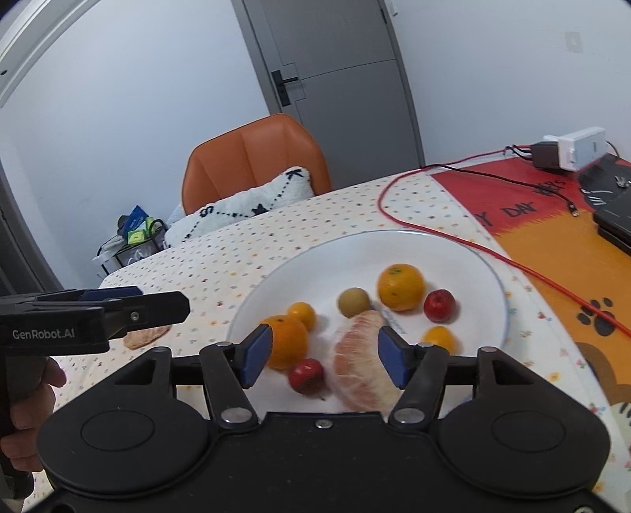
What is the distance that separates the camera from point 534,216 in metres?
0.293

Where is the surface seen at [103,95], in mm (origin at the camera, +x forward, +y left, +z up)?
(1385, 1556, 1166)

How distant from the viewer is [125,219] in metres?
1.833

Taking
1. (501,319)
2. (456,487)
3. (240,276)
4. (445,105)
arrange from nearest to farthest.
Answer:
(456,487)
(501,319)
(240,276)
(445,105)

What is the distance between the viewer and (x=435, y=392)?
2.57 inches

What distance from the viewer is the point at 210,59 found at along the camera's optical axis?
140.6cm

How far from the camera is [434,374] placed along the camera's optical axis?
74 mm

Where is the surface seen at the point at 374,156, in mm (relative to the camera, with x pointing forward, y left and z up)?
(1819, -330, 681)

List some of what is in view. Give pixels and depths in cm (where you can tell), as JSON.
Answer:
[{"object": "olive-green fruit", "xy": [354, 302], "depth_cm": 23.2}, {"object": "peeled pomelo segment", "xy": [361, 355], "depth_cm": 18.7}, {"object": "white plate", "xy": [465, 253], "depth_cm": 21.9}, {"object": "red cable", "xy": [434, 233]}]

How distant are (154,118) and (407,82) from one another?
5.463 feet

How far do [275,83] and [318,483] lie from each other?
1880 mm

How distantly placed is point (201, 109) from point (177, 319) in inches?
73.28

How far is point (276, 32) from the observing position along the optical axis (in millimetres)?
1353

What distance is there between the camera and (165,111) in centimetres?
154.0

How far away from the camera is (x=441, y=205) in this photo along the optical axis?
1.213 feet

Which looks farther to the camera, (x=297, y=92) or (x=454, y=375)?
(x=297, y=92)

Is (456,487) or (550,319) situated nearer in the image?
(456,487)

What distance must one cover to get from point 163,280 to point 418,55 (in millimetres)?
1587
